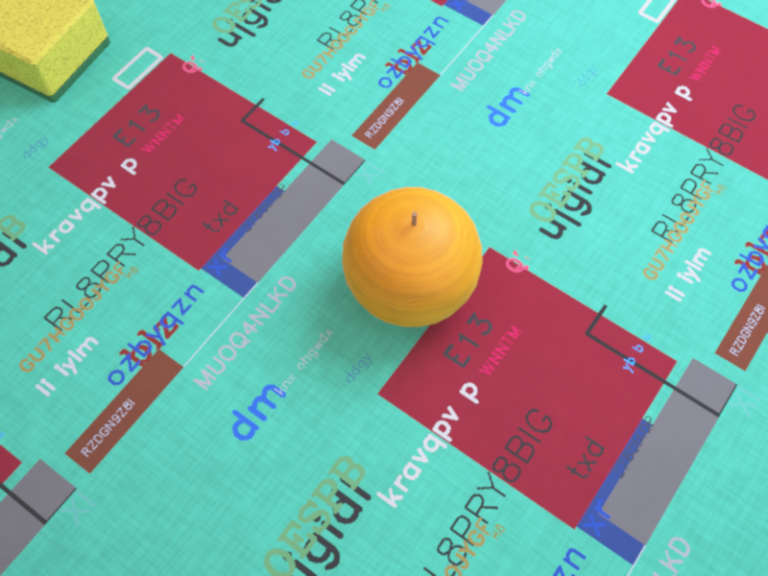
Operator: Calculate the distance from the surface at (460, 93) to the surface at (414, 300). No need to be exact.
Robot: Around 180mm.
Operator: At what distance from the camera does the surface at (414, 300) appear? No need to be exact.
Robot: Around 430mm.
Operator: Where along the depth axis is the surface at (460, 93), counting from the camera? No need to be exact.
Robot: Around 550mm.
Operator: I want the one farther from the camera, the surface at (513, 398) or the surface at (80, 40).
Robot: The surface at (80, 40).
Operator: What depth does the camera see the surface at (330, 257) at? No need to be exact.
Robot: Around 498mm.
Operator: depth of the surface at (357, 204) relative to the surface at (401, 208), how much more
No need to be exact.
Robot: Around 80mm.
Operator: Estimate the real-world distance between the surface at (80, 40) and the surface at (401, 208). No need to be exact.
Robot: Around 253mm.
